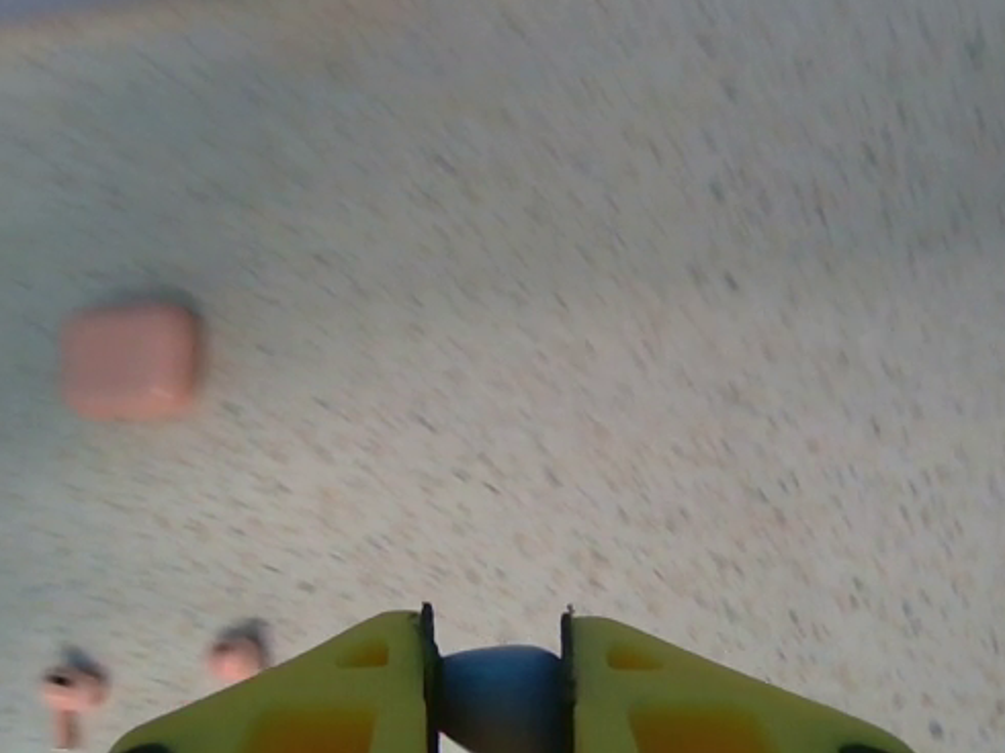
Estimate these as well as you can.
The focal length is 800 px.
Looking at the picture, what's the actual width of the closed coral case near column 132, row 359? 5.5 centimetres
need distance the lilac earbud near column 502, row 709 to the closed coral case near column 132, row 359 26.0 centimetres
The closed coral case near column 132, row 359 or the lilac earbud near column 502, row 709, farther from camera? the closed coral case
